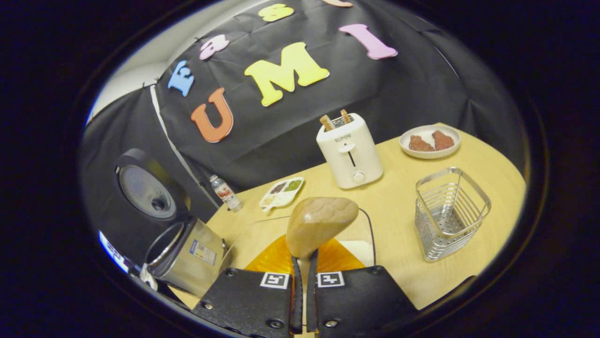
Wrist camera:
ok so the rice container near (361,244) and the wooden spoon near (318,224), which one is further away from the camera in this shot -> the rice container
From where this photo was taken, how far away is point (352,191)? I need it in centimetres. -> ~38 cm
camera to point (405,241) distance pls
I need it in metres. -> ~0.17 m
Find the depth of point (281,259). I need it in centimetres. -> ~9 cm
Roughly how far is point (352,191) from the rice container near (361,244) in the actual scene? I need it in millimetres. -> ~185 mm
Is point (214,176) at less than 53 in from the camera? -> yep
